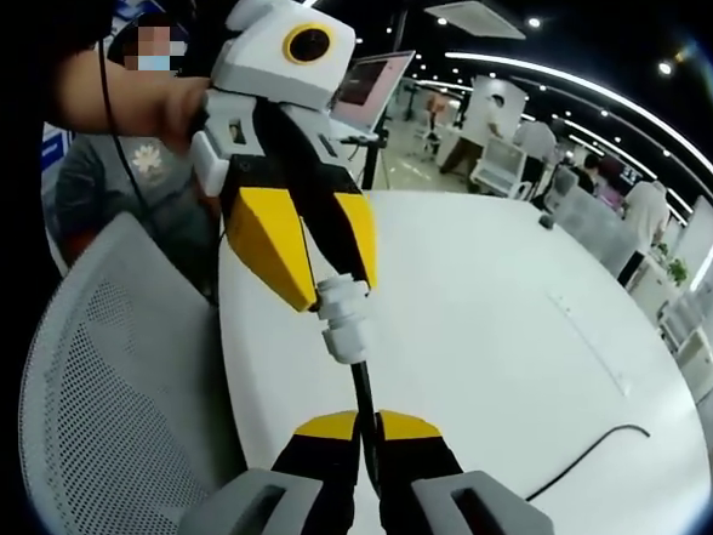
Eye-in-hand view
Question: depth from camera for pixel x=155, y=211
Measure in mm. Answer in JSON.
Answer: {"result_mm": 470}

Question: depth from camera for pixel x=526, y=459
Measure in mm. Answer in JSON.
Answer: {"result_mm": 180}

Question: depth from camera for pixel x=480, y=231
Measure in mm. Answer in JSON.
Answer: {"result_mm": 589}

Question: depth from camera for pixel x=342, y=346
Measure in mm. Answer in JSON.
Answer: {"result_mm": 91}

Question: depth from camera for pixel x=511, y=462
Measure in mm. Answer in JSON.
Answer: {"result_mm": 179}

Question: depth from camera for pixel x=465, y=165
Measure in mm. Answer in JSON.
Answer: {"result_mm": 3452}

